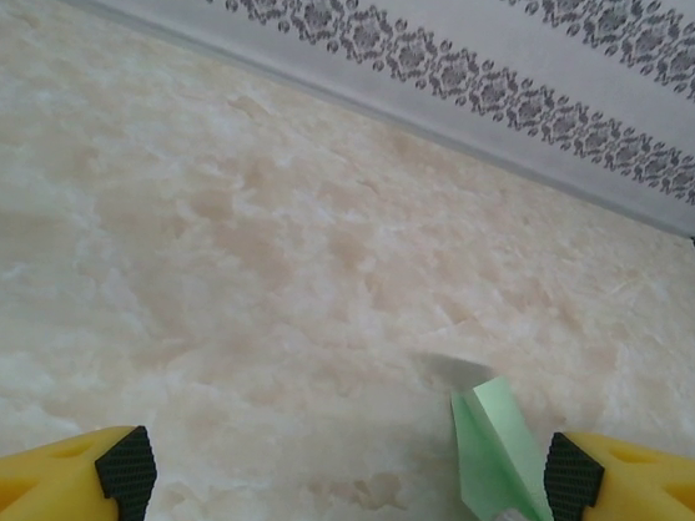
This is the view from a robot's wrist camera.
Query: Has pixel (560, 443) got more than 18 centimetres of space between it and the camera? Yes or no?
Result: no
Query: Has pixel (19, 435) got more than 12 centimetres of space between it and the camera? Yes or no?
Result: yes
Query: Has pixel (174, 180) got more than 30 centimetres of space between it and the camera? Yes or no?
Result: yes
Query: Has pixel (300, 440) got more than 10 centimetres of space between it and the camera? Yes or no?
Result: yes
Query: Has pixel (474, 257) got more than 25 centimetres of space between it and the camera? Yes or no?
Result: yes
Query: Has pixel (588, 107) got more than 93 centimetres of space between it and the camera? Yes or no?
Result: no
